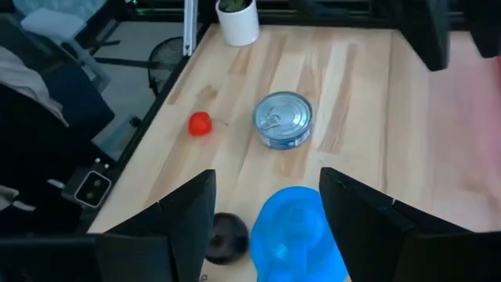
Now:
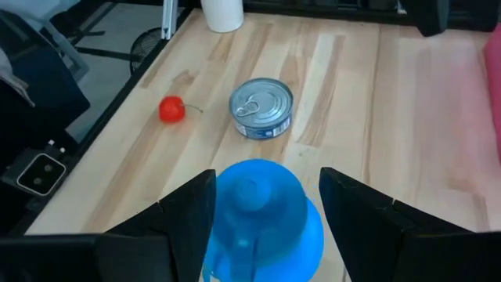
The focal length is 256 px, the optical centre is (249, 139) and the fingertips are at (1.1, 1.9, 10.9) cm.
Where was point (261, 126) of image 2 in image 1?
[284, 137]
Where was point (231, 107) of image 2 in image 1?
[255, 121]
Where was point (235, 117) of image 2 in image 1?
[259, 130]
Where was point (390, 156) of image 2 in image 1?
[405, 161]
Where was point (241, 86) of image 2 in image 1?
[263, 100]
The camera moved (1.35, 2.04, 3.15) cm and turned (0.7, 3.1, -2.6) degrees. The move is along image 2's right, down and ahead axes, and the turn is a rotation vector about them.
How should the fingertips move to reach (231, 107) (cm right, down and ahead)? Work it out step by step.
Same point in image 1: (255, 121)
Lens distortion: small
With the camera's turn undone = (255, 121) rotated by (-0.7, -3.1, 2.6) degrees = (242, 124)
Parallax in y = 124 − 107 = 17 px
Pixels from centre = 124 − 139 = -15 px
Depth = (focal length × move down − pixels from centre × move ahead) / parallax = (256 × 2.04 − (-15) × 3.15) / 17 = (522.24 − (-47.25)) / 17 = 569.49 / 17 = 33.5 cm
Right of the camera = (x − centre x) × depth / focal length = (231 − 249) × 33.5 / 256 = -2.4 cm
Down from the camera = (y − centre y) × depth / focal length = (107 − 139) × 33.5 / 256 = -4.2 cm
From the fingertips = (right, down, depth) − fingertips = (-2.4, -4.2, 33.5) − (1.1, 1.9, 10.9) = (-3.5, -6.1, 22.6) cm
Between the fingers? no
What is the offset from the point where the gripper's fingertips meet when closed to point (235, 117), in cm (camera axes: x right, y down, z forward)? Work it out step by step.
Same point in image 1: (259, 130)
Lens distortion: small
With the camera's turn undone = (259, 130) rotated by (-0.7, -3.1, 2.6) degrees = (245, 133)
Parallax in y = 133 − 117 = 16 px
Pixels from centre = 133 − 139 = -6 px
Depth = (focal length × move down − pixels from centre × move ahead) / parallax = (256 × 2.04 − (-6) × 3.15) / 16 = (522.24 − (-18.9)) / 16 = 541.14 / 16 = 33.8 cm
Right of the camera = (x − centre x) × depth / focal length = (235 − 249) × 33.8 / 256 = -1.8 cm
Down from the camera = (y − centre y) × depth / focal length = (117 − 139) × 33.8 / 256 = -2.9 cm
From the fingertips = (right, down, depth) − fingertips = (-1.8, -2.9, 33.8) − (1.1, 1.9, 10.9) = (-2.9, -4.8, 22.9) cm
Between the fingers? no
